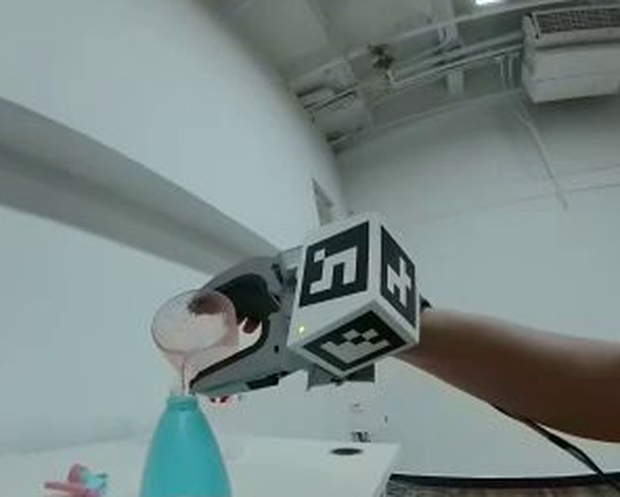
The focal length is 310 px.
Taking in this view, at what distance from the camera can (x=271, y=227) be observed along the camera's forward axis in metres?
1.432

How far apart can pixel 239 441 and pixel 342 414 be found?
203.4 cm

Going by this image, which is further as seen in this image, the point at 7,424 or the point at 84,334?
the point at 84,334

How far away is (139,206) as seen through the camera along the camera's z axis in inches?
35.94

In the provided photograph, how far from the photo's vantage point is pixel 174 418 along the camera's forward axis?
18.5cm

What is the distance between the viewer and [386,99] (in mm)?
2911

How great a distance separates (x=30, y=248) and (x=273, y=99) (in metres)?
1.793

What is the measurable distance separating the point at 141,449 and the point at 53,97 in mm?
830

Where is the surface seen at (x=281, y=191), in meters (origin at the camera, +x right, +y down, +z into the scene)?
(-0.136, -0.288, 1.683)

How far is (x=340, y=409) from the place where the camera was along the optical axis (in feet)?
7.397

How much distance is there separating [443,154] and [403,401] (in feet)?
6.806

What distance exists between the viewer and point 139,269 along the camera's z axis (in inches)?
33.17

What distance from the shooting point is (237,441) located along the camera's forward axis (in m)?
0.493

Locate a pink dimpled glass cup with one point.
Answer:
[191,321]

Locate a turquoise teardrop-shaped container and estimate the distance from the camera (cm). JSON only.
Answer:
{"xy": [187, 449], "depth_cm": 17.3}

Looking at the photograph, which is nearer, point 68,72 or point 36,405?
point 36,405

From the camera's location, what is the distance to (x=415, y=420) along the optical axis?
7.614ft

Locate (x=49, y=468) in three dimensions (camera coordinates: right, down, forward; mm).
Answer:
(-401, 340, 300)

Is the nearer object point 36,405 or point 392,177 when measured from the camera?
point 36,405
